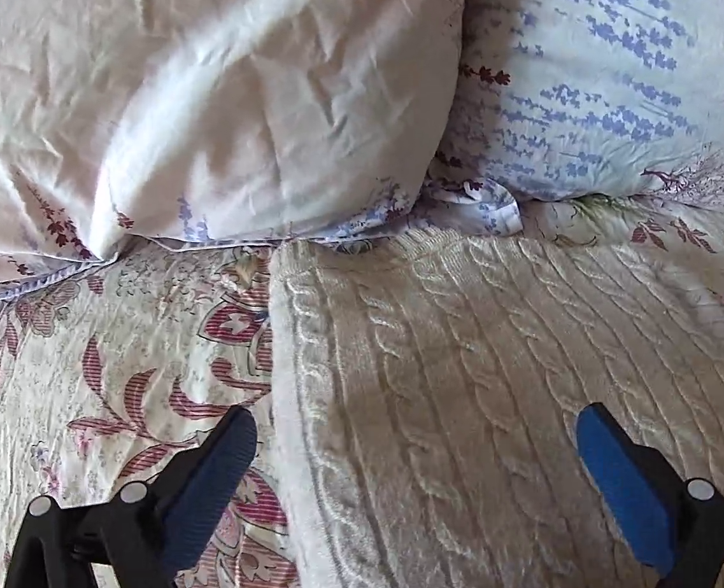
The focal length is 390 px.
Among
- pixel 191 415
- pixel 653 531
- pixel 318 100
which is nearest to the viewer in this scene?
pixel 653 531

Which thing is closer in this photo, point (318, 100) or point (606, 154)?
point (318, 100)

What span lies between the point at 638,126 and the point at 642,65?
52 mm

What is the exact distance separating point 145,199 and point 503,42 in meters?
0.222

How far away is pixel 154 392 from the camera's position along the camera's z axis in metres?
0.193

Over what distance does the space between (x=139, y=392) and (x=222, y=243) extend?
0.341ft

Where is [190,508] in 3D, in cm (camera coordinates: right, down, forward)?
(-4.0, 4.7, 7.2)

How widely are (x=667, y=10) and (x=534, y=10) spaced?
9.3 centimetres

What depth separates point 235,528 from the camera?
0.152 meters

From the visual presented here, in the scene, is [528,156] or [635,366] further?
[528,156]

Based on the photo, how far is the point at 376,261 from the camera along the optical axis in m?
0.228

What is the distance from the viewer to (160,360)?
204mm

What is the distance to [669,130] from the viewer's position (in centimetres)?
20.6

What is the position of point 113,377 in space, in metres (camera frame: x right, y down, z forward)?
(-0.151, 0.048, 0.198)

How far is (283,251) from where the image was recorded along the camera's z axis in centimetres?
23.2

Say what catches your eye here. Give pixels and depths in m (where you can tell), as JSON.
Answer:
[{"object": "cream cable-knit sweater", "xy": [482, 396]}, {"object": "floral bedspread", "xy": [101, 370], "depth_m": 0.200}]

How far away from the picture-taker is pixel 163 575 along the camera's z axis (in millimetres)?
47

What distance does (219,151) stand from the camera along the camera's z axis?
0.167 meters
